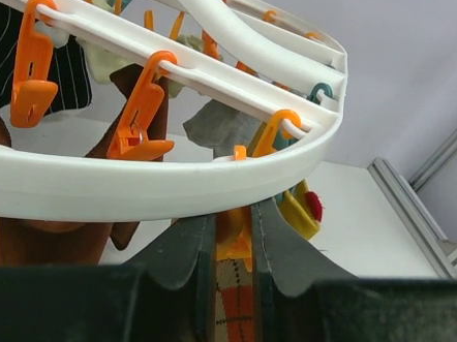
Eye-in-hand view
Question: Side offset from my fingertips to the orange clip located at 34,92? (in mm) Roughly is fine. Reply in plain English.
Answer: Maybe 96 mm to the left.

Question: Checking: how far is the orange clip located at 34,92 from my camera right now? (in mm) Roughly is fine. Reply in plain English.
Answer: Approximately 191 mm.

